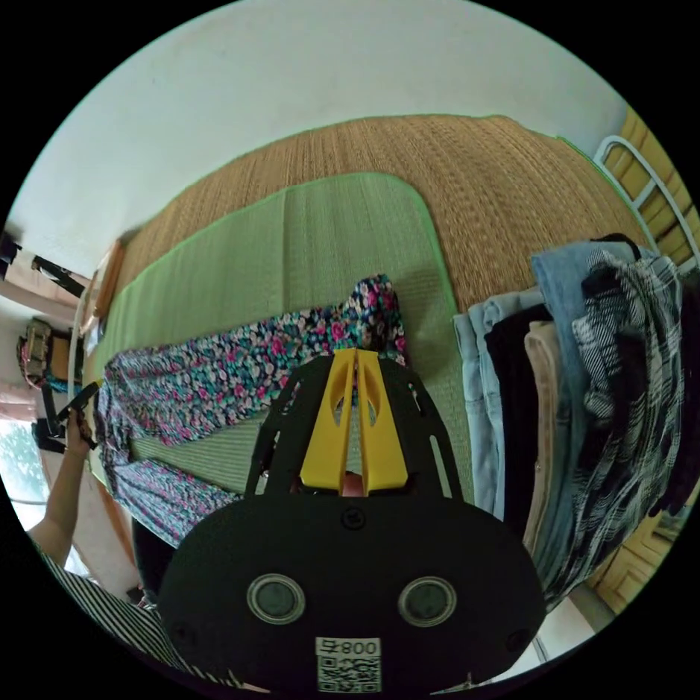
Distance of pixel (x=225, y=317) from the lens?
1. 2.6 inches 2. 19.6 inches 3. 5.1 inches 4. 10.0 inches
4
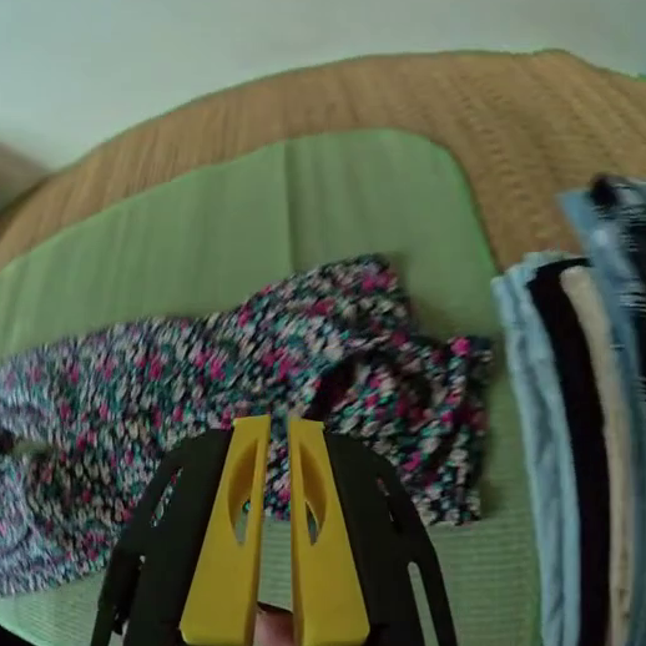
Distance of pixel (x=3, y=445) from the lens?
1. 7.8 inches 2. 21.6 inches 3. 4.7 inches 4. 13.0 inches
4
